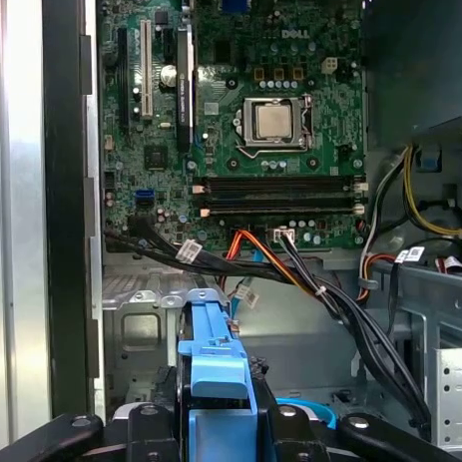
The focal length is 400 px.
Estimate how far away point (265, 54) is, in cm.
36.7
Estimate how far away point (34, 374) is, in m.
0.377
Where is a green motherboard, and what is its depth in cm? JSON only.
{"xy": [276, 87], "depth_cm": 36.5}
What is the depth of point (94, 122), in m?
0.212
